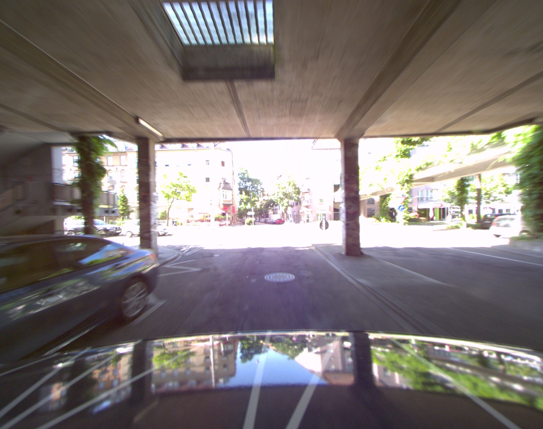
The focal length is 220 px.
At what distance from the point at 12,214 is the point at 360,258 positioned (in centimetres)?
1347

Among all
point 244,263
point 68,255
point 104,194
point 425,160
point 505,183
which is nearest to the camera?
point 68,255

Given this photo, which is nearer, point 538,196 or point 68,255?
point 68,255

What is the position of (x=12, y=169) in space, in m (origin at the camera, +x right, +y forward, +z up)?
(-11.84, 9.88, 2.05)

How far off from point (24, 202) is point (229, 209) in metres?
38.2

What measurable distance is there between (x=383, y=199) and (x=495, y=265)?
28.7 m

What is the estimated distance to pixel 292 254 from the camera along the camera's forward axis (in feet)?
32.4

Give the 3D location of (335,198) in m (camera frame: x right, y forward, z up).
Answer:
(13.14, 44.60, 3.17)

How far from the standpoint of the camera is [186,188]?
33818mm

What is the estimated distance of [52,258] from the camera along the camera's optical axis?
254cm

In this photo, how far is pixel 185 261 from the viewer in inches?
351

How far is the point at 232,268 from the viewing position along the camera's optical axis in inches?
288

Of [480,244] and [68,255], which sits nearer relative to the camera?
[68,255]

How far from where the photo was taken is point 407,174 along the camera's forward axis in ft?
62.9

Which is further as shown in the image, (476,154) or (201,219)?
(201,219)

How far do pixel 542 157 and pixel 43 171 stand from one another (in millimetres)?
21605

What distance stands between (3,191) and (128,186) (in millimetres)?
39829

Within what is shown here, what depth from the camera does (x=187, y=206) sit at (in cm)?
4496

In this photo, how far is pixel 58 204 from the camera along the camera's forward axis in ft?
28.1

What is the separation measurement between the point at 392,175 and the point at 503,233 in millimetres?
9815

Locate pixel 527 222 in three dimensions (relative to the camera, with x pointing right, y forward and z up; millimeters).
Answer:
(11323, 9614, -367)

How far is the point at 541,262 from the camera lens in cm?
784

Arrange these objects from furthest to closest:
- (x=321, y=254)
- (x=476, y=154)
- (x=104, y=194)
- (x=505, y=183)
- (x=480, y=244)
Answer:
(x=505, y=183) → (x=476, y=154) → (x=480, y=244) → (x=104, y=194) → (x=321, y=254)
